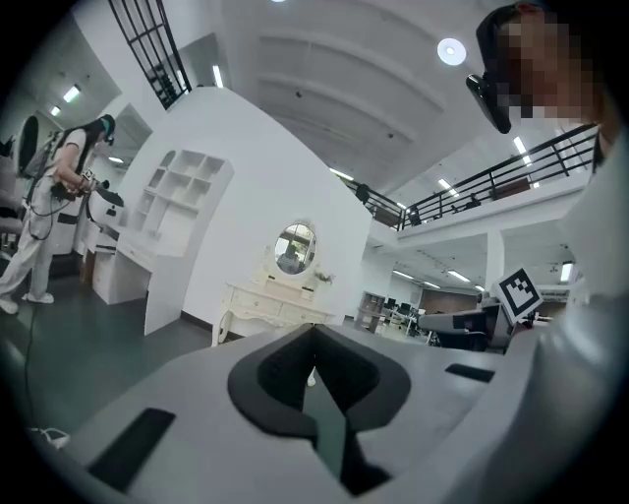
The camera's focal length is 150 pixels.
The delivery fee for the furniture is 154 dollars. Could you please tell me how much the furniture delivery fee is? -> 154 dollars.
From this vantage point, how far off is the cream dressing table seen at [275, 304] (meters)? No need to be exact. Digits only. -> 1.2
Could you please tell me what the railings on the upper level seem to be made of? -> Dark-painted metal, it seems.
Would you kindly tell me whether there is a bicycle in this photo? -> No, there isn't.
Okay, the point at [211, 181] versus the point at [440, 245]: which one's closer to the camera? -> point at [211, 181]
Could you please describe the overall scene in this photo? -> This is a wide, fisheye view of a bright indoor space with white walls, a high ceiling and a railed upper level. A white desk with shelves and a cream dressing table with an oval mirror stand along the wall, and a person in light clothing wearing equipment is on the left. Dark and grey gripper parts fill the foreground, and another person is partly visible at the upper right.
